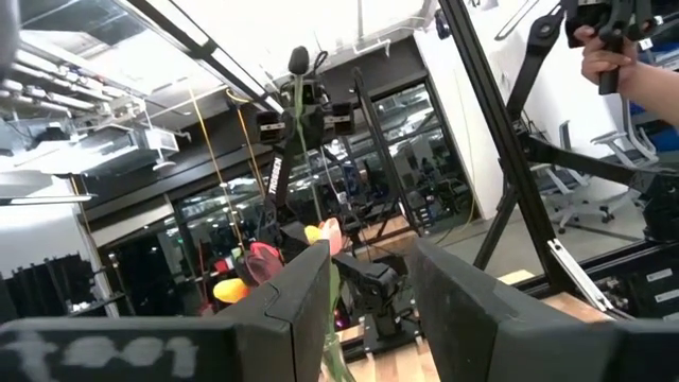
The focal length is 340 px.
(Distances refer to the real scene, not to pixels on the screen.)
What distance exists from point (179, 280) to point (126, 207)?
4.275 feet

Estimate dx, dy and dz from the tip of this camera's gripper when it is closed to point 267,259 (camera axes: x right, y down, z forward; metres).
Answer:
(-0.099, 0.059, 0.302)

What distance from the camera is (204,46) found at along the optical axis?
2.16 metres

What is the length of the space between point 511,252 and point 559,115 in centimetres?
163.3

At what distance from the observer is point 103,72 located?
10.493 feet

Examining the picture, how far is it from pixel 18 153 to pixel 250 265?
4.25 m

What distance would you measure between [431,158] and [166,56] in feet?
10.96

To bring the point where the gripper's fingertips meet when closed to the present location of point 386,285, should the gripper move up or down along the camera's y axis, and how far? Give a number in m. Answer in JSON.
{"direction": "down", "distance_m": 0.169}

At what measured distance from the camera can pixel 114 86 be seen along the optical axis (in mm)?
3450

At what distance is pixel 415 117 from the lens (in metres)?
4.71

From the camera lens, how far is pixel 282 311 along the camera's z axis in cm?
6.2

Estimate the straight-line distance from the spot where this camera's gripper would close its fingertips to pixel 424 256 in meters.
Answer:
0.02

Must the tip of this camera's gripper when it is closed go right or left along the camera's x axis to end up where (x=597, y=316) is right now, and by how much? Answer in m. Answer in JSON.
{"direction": "right", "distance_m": 0.415}

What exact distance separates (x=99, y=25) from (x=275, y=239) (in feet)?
7.22

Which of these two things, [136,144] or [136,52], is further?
[136,144]

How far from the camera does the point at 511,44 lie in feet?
12.86

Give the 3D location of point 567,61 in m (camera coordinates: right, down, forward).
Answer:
(2.352, -1.390, 3.547)

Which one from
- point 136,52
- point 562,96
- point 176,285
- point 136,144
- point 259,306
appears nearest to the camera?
point 259,306

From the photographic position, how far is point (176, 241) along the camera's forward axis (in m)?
4.81

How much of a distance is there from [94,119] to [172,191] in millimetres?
1536

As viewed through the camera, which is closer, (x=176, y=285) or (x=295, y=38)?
(x=295, y=38)

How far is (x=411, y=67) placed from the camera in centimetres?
471.3

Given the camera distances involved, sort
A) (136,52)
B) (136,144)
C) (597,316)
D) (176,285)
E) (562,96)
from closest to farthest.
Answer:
(597,316) < (136,52) < (562,96) < (136,144) < (176,285)

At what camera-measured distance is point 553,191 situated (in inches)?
143.32

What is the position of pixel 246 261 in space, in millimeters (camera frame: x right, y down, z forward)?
(-115, 81, 414)

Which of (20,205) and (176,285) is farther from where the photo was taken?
(176,285)

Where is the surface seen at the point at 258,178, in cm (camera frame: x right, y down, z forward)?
(-115.0, -21.3, 474.6)
